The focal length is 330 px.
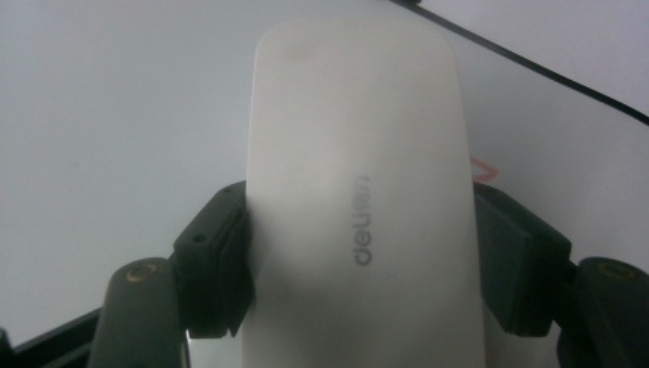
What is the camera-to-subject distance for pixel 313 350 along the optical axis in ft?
0.251

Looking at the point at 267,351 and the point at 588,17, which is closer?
the point at 267,351

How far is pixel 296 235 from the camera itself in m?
0.081

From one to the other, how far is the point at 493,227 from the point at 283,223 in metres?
0.050

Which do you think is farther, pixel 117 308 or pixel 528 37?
pixel 528 37

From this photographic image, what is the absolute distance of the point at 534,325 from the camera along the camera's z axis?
7.0 centimetres

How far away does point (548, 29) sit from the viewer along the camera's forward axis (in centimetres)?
23.1

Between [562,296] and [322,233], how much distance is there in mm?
51

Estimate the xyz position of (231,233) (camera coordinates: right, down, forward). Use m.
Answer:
(-0.021, 0.011, 0.075)

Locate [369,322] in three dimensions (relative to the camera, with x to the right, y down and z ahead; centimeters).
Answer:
(1.0, 3.2, 7.7)

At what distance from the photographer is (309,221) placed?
0.082m

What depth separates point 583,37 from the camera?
20.9 centimetres

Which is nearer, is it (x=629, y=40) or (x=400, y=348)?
(x=400, y=348)

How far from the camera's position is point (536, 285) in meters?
0.068

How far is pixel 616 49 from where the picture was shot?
0.193 m

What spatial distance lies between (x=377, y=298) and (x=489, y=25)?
0.913 feet
